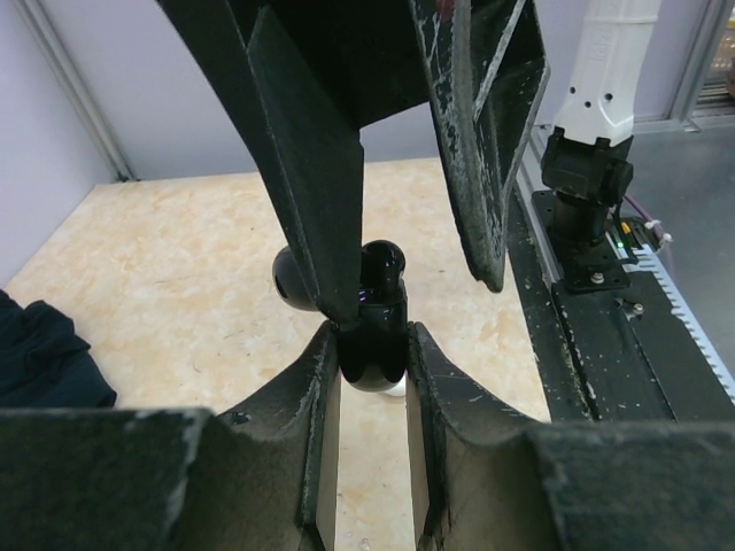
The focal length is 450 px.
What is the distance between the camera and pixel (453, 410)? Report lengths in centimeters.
8.2 centimeters

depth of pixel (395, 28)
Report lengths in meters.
0.128 meters

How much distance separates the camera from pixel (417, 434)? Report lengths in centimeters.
11.2 centimeters

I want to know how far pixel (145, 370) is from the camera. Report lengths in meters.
0.496 meters

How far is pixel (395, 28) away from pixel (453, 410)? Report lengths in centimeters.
10.7 centimeters

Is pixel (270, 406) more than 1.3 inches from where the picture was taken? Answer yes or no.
Yes

